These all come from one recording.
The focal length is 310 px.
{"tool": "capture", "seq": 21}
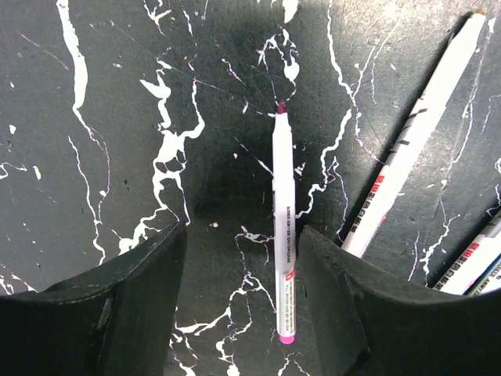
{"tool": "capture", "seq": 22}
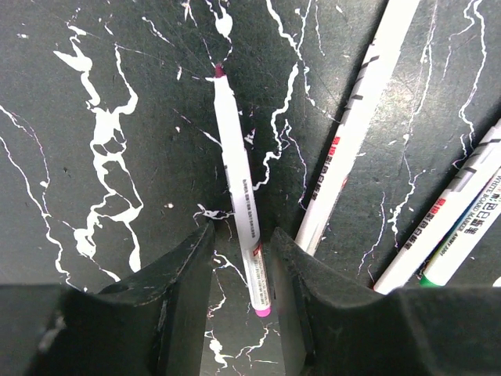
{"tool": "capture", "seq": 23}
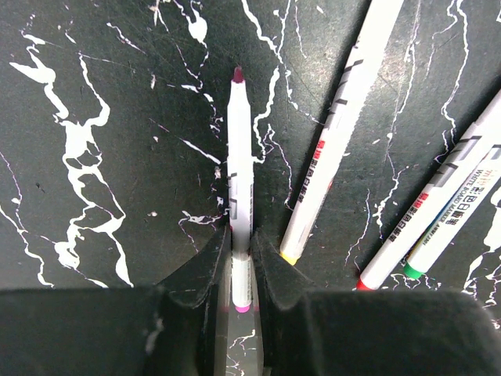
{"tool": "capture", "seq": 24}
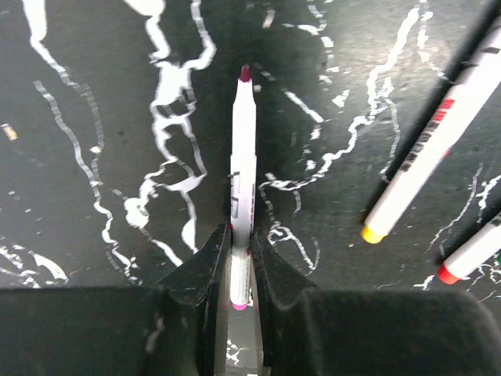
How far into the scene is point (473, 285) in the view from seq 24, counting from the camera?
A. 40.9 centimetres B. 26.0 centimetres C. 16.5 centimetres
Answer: C
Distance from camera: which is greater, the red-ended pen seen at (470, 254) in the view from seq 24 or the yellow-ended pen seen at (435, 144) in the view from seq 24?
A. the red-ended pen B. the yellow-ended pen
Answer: A
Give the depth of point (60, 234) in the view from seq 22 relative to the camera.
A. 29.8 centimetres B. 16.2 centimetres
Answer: B
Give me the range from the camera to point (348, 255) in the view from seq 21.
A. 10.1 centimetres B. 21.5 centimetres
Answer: A
